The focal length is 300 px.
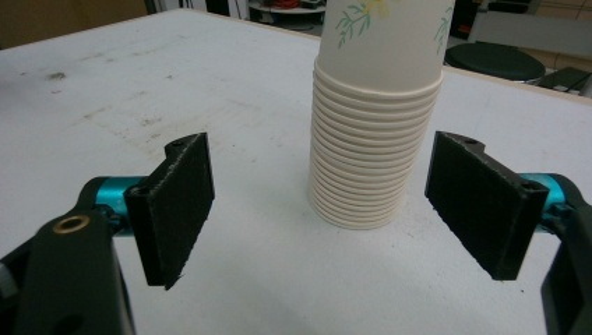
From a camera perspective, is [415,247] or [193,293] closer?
[193,293]

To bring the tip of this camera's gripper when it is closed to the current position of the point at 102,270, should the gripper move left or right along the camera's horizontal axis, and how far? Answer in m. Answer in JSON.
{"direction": "left", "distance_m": 0.044}

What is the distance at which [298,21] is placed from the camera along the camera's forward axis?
2839mm

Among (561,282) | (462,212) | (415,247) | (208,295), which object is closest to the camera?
(561,282)

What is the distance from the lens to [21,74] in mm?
416

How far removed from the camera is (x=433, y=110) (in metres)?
0.340

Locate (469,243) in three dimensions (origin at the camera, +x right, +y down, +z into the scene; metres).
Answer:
(0.054, 0.023, 0.092)

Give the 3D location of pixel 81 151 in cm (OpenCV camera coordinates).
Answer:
(-20.1, -1.6, 28.3)

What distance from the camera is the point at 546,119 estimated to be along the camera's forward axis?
32.8 cm

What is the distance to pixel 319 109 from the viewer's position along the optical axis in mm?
181

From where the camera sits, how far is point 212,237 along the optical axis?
8.22 inches

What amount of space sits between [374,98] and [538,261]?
0.517ft

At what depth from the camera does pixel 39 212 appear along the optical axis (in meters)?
0.226

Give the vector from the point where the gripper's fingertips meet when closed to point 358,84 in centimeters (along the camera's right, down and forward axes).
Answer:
(2.3, -5.0, 4.0)

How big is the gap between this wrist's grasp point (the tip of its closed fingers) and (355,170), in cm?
7.4

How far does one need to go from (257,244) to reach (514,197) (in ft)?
0.519

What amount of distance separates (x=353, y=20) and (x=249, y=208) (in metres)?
0.147

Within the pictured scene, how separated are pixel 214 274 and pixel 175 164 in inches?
4.85

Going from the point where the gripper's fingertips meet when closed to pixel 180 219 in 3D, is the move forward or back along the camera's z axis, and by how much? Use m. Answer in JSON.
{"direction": "back", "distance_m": 0.026}

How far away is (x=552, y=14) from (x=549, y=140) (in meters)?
1.672

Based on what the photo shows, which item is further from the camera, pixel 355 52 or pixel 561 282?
pixel 355 52

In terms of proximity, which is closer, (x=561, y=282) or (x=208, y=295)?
(x=561, y=282)

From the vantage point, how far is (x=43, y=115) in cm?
33.4

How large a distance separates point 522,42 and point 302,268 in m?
1.867

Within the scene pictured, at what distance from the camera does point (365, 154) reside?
0.564ft

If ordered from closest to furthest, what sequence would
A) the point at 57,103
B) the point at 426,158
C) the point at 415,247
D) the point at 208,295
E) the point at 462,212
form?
the point at 462,212 → the point at 208,295 → the point at 415,247 → the point at 426,158 → the point at 57,103

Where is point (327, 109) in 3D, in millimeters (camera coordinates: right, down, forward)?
(18, -33, 173)
